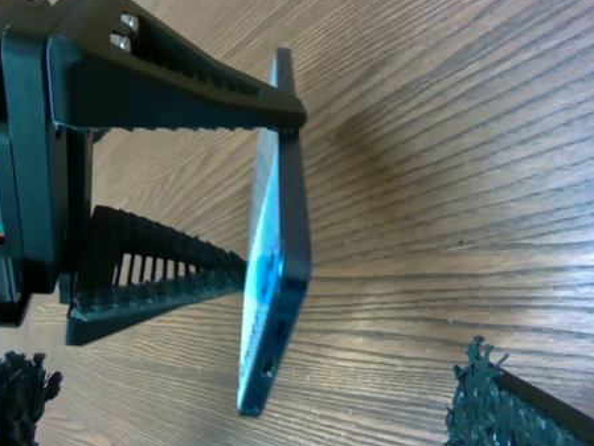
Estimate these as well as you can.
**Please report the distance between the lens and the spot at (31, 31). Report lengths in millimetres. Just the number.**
93

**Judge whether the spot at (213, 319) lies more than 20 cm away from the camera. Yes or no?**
yes

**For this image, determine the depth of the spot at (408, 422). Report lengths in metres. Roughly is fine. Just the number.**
0.22

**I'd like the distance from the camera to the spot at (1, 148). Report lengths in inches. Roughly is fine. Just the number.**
4

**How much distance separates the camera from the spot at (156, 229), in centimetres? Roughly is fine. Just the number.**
20

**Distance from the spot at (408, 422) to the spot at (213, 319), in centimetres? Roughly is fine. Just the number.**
18

